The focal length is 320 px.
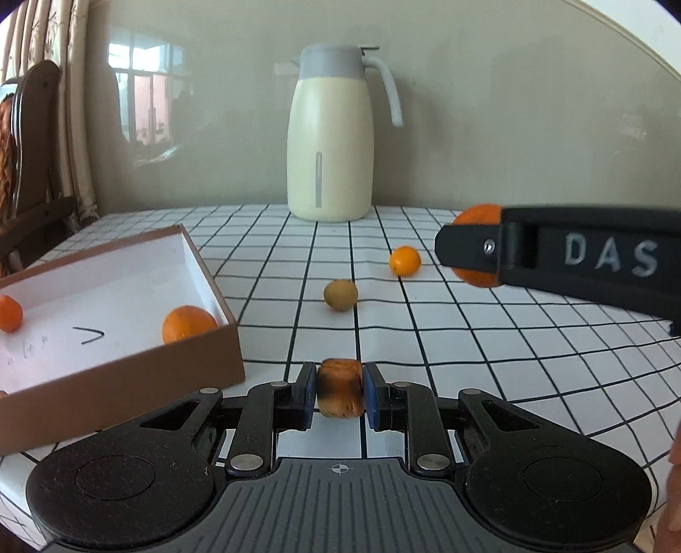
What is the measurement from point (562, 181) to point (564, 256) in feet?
2.308

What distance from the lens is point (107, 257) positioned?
0.277 meters

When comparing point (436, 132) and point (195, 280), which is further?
point (436, 132)

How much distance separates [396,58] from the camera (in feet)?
1.465

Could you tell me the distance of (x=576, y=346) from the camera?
220 millimetres

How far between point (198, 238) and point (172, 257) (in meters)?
0.094

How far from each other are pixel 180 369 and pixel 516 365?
226 millimetres

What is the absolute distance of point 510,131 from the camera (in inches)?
19.71

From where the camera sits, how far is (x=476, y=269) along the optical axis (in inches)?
4.54

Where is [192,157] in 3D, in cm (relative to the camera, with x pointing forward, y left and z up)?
(53.4, 28.9, 26.8)

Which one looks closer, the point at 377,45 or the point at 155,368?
the point at 155,368

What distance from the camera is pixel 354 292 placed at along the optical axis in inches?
10.20

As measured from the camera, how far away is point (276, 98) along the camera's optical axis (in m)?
0.486

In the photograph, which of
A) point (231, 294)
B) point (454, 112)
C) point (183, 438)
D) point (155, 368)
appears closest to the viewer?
point (183, 438)

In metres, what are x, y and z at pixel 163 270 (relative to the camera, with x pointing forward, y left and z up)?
(0.315, 0.196, 0.026)

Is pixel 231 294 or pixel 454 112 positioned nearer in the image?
pixel 231 294

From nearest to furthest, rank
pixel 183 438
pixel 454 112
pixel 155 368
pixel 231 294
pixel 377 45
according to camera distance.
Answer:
pixel 183 438, pixel 155 368, pixel 231 294, pixel 377 45, pixel 454 112

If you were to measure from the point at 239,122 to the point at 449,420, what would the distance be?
59.2cm

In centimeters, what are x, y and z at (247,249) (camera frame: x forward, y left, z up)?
(37.5, 11.2, 5.5)

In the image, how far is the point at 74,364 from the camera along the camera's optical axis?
180 mm

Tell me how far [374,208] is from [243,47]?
0.398m

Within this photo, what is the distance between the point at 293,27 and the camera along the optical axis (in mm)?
415

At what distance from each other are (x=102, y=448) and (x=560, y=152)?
0.778m
